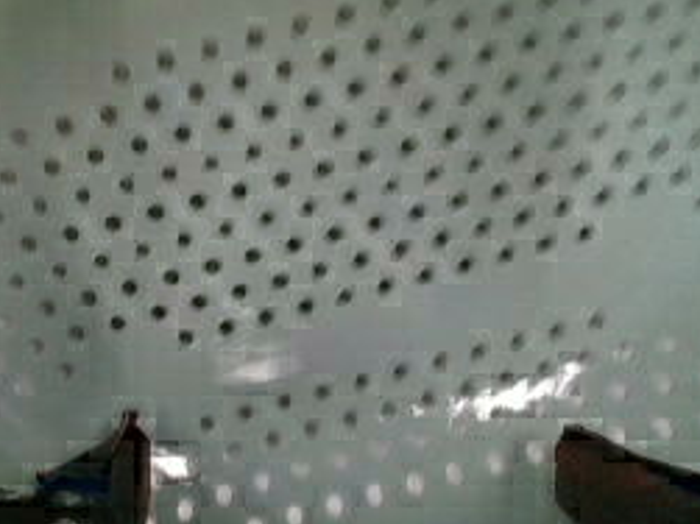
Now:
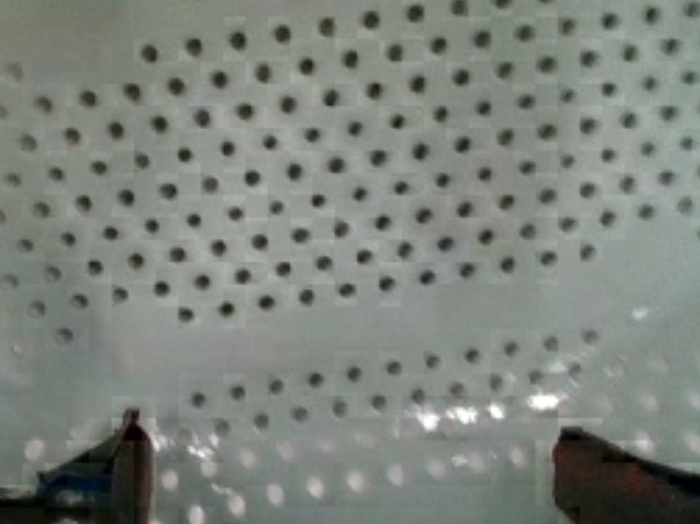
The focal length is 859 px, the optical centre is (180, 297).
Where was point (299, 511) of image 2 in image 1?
out of view
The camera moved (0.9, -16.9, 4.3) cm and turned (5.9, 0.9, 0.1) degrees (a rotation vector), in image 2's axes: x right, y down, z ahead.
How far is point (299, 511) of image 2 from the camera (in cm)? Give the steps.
Same point in image 1: out of view, so can't triangulate
Depth by eye ≈ 18.3 cm
